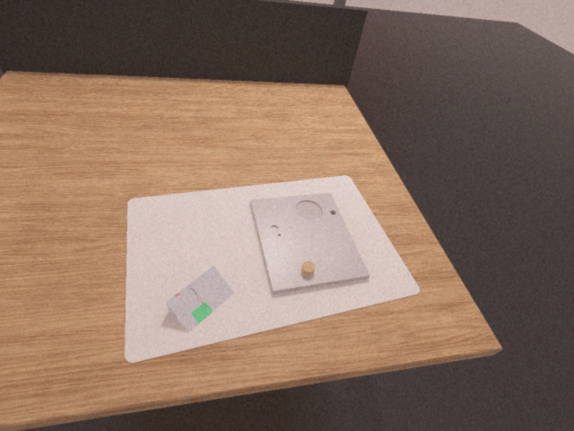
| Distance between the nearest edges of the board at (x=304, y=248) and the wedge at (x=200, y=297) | 5.8 cm |
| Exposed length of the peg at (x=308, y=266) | 1.2 cm |
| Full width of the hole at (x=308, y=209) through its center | 5.4 cm |
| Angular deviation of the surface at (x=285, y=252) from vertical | 90° |
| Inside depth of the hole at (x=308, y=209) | 0.4 cm |
